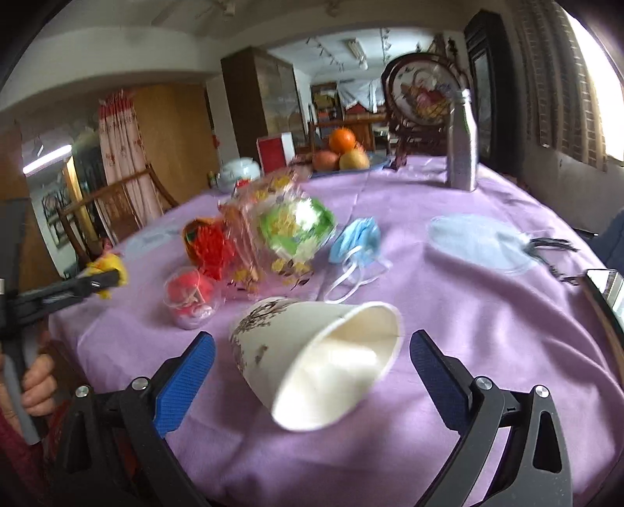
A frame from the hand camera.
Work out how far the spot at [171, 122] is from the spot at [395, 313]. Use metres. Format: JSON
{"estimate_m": 2.59}

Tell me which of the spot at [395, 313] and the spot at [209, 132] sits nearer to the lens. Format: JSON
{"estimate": "spot at [395, 313]"}

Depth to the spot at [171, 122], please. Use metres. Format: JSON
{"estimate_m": 1.72}

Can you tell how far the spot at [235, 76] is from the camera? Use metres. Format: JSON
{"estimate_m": 1.91}

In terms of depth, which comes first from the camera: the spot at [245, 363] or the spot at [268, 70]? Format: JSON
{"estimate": "spot at [245, 363]"}

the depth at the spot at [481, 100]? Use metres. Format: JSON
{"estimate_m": 1.25}

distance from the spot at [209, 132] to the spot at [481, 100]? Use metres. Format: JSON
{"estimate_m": 2.81}

